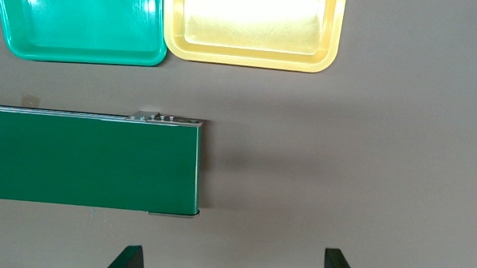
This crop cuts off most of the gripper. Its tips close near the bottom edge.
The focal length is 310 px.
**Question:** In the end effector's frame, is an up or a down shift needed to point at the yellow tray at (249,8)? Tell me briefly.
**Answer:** You'd move up.

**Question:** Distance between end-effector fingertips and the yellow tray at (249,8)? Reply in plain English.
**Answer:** Straight-line range from the fingertips to the yellow tray at (249,8): 41.2 cm.

